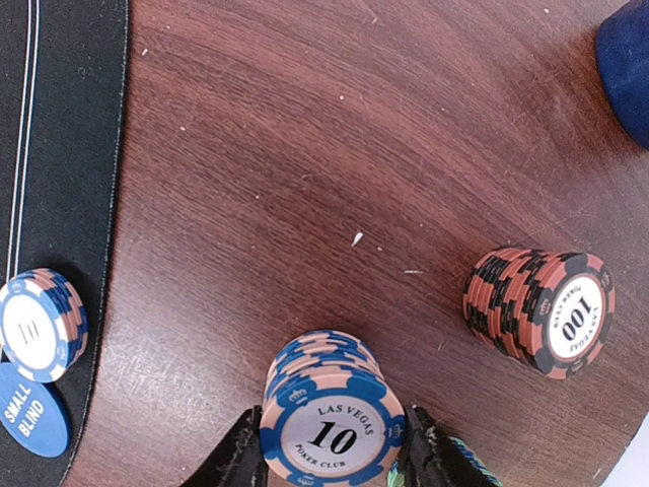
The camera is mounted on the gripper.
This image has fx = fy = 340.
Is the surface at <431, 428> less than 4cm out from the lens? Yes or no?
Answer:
No.
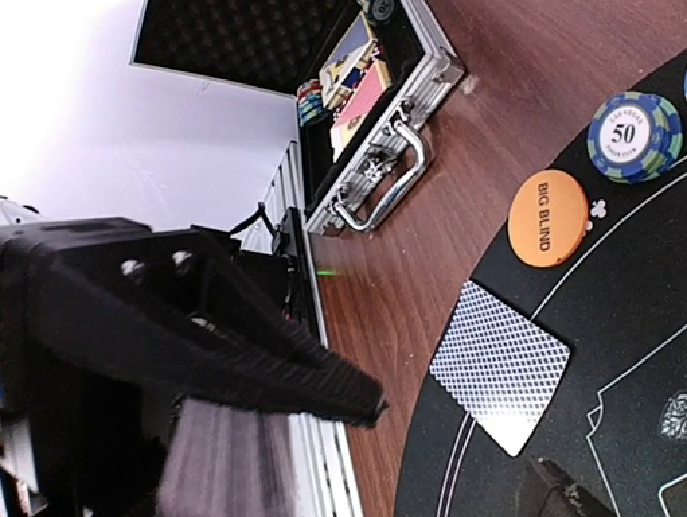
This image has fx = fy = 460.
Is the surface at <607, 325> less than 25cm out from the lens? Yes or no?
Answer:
Yes.
